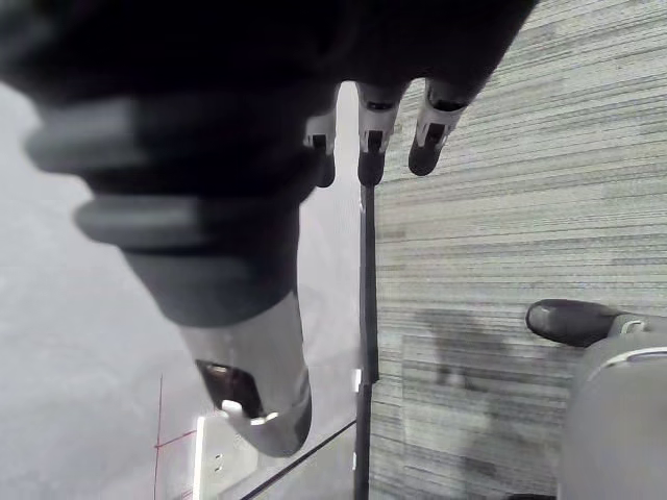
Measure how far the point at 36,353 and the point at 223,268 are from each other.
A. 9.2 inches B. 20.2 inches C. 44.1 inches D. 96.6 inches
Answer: A
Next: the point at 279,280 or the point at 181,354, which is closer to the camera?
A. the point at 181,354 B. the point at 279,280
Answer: B
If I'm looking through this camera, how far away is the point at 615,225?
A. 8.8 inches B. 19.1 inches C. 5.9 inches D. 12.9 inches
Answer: B
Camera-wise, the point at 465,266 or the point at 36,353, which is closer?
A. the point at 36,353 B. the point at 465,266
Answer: A
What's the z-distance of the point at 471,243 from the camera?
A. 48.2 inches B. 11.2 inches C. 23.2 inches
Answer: C
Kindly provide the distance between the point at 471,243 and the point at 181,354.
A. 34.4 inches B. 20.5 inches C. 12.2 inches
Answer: B
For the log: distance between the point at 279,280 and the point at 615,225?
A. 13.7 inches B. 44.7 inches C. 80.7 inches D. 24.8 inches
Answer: D
